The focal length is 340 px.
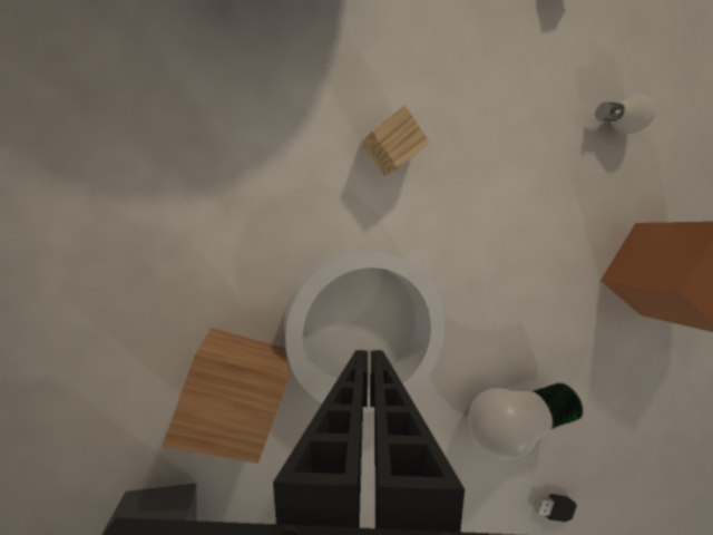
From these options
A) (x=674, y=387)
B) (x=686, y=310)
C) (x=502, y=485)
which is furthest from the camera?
(x=674, y=387)

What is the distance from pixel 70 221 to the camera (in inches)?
6.86

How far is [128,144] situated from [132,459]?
173mm

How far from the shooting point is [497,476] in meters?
0.26

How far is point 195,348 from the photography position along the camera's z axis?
0.20 metres

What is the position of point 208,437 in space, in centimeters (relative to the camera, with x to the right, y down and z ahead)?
(-6.9, 7.9, 15.9)

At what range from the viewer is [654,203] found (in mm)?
266

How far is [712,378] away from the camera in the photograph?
0.997 feet

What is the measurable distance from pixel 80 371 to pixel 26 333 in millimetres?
32

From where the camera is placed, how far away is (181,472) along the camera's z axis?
0.659ft

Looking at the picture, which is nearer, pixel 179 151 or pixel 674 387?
pixel 179 151

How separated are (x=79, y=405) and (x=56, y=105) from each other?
15.4 centimetres

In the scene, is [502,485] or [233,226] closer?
[233,226]

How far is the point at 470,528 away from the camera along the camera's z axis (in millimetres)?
257

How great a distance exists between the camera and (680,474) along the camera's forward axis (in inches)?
12.08

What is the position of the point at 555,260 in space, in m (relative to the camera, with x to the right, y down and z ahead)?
(0.145, -0.005, 0.249)

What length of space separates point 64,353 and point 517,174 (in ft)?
0.95

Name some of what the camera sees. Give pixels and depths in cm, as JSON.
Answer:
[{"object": "USB stick", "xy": [556, 507], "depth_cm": 26.4}, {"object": "bulb", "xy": [520, 417], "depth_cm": 20.9}, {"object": "block", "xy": [230, 398], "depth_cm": 16.0}]
